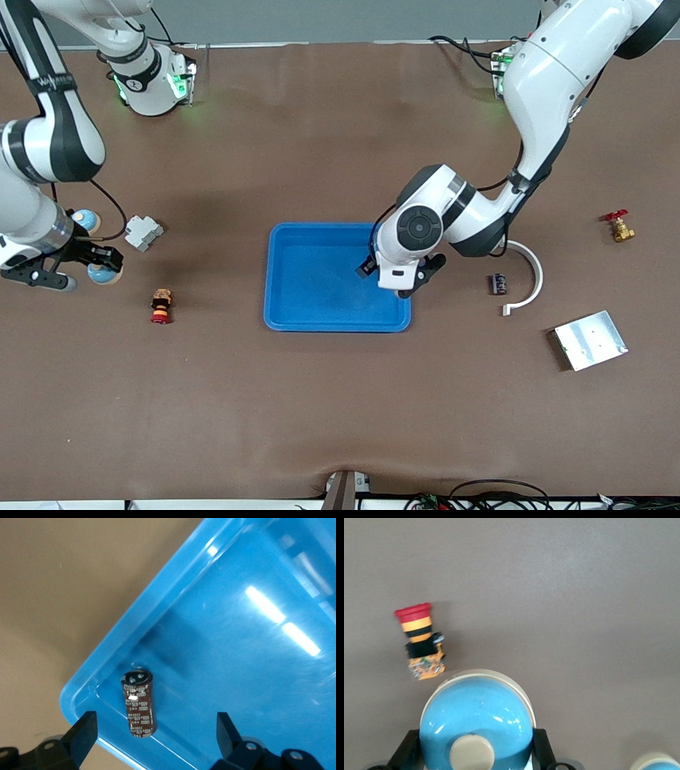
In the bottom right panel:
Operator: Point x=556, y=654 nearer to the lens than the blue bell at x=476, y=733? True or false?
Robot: false
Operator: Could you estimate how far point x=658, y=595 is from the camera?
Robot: about 12.6 inches
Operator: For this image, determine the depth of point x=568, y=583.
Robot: about 12.3 inches
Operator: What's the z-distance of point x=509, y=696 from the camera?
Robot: about 5.6 inches
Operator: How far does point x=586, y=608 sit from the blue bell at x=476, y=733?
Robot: about 8.9 inches
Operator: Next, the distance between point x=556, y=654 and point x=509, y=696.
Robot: about 7.5 inches
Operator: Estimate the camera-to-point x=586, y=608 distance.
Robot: about 12.5 inches
